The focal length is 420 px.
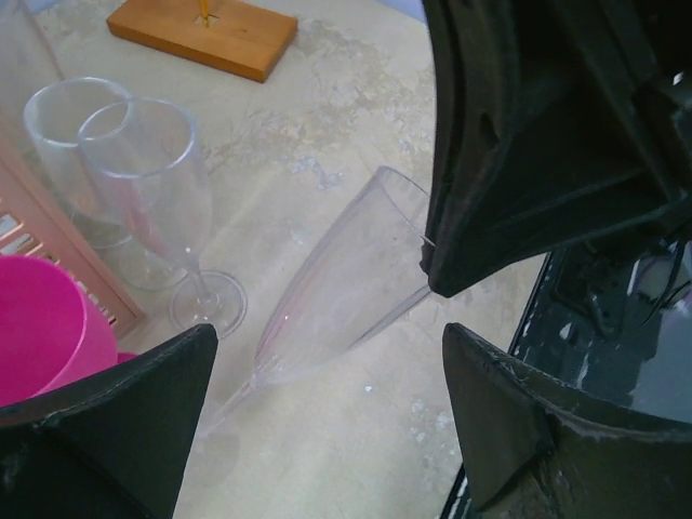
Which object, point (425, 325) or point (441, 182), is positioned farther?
point (425, 325)

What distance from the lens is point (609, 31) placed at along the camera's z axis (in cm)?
7.5

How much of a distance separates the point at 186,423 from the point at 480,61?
0.395ft

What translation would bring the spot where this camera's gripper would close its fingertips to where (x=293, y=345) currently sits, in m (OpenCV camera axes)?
(-0.018, 0.013, 0.044)

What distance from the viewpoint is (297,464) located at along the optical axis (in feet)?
1.089

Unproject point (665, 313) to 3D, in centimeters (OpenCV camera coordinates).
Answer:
(33.0, 5.2, 43.6)

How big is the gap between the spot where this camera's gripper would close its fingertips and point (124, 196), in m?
0.129

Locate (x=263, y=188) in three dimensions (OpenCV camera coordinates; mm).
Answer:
(-95, -81, 455)

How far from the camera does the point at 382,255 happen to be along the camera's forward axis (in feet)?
0.551

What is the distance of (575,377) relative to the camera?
39.1 centimetres

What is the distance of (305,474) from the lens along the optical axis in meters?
0.329

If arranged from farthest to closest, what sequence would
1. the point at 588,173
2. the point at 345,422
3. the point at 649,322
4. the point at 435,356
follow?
1. the point at 649,322
2. the point at 435,356
3. the point at 345,422
4. the point at 588,173

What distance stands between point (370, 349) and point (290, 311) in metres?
0.207

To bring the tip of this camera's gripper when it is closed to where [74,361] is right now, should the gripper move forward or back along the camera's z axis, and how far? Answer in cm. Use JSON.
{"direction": "forward", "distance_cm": 4.5}

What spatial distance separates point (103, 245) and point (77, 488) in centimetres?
38.2

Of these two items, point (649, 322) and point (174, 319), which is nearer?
point (174, 319)

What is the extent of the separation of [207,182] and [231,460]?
0.720 ft

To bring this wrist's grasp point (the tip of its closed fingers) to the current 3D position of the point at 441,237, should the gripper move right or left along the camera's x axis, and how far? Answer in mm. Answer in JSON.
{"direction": "right", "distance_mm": 38}

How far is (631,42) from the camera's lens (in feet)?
0.252

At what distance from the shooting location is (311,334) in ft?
0.614

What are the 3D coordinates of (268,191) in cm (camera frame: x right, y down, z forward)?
(-8.9, -7.7, 45.4)

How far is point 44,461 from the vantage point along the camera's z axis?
6.4 cm

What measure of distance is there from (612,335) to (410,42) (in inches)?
18.80

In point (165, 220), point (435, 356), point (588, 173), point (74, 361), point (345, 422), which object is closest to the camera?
point (588, 173)

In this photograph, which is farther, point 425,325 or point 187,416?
point 425,325

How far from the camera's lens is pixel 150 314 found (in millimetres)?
374

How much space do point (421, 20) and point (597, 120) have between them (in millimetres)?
644
